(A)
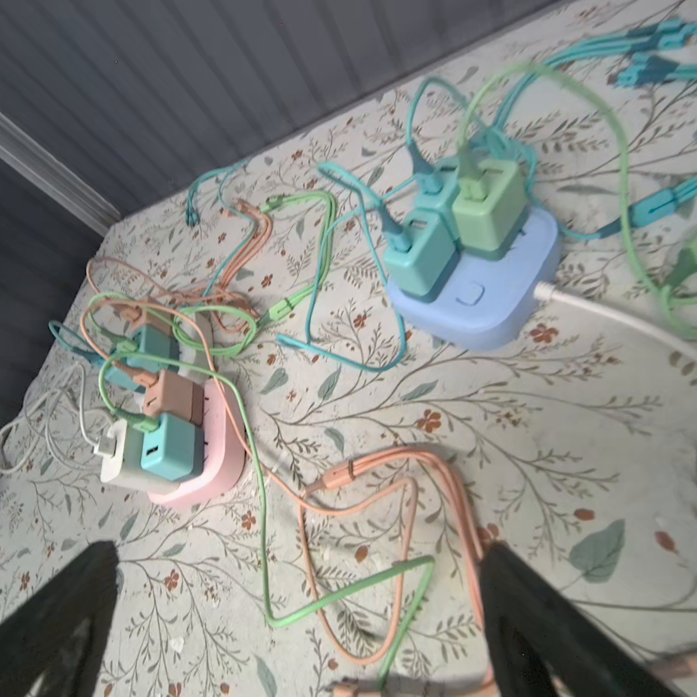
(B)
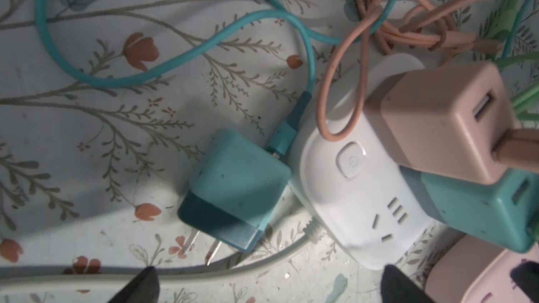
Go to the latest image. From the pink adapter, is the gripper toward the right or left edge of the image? left
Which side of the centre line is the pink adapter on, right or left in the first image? left
